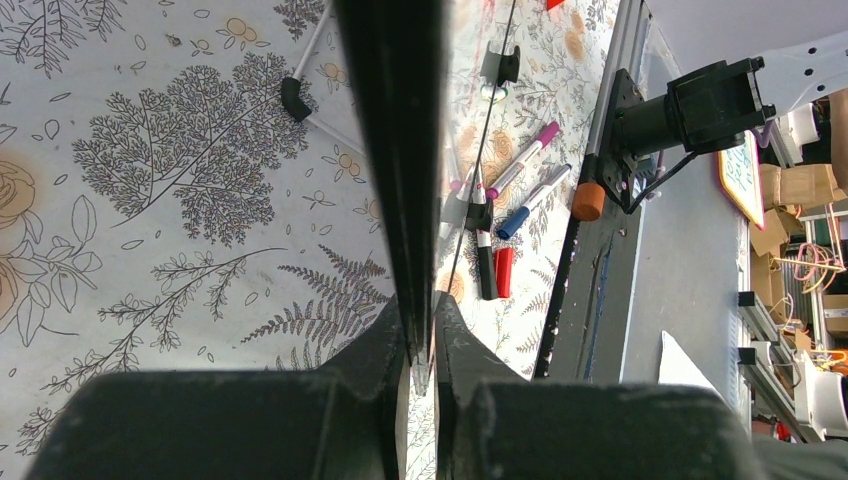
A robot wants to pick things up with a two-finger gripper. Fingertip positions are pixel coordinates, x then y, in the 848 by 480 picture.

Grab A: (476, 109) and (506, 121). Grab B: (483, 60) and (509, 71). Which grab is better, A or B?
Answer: B

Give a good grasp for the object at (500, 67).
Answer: [[485, 72], [513, 86]]

